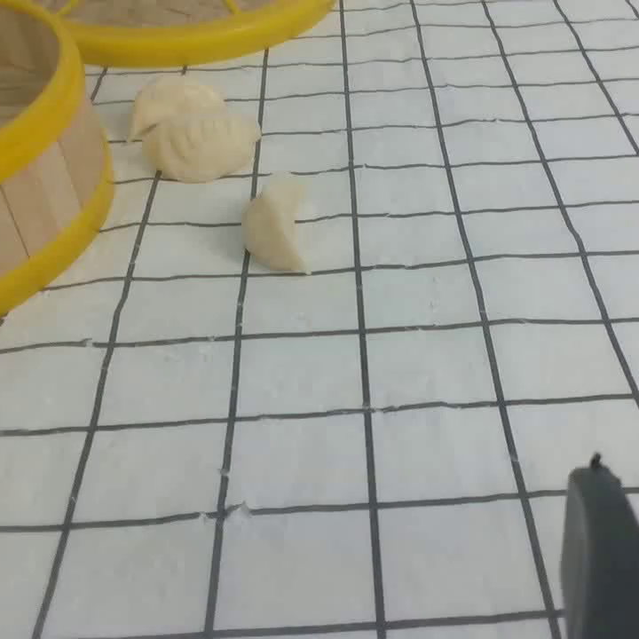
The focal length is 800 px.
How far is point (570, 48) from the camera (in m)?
0.49
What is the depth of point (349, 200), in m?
0.38
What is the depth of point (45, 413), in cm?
29.3
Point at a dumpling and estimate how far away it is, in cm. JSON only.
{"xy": [199, 147], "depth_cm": 40.7}
